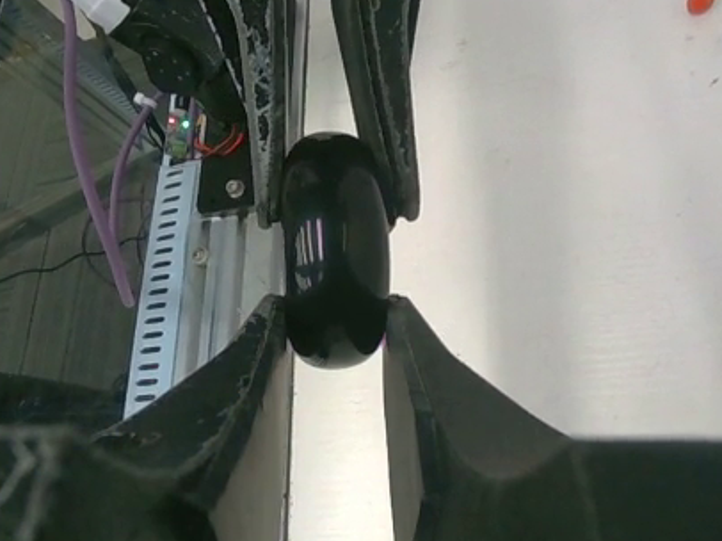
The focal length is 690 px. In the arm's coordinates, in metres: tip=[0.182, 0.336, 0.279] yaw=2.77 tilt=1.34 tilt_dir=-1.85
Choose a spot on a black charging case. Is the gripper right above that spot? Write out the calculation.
Black charging case: at (338, 242)
Where the gripper would land: (339, 309)
Gap right in the image ≈ 0.010 m
Gap up in the image ≈ 0.004 m
Image right, in the arm's axes = (cos(yaw), sin(yaw)) = (cos(2.77), sin(2.77)) = (-0.932, 0.363)
Image up, in the arm's axes = (-sin(yaw), cos(yaw)) = (-0.363, -0.932)
Move = gap right × image right + gap up × image up = 0.010 × (-0.932, 0.363) + 0.004 × (-0.363, -0.932) = (-0.011, 0.000) m
Target = tip + move = (0.182, 0.336) + (-0.011, 0.000) = (0.171, 0.336) m
Distance to move = √((-0.011)² + 0.000²) = 0.011 m
Lined up (within 0.02 m)? 0.011 < 0.02, so yes
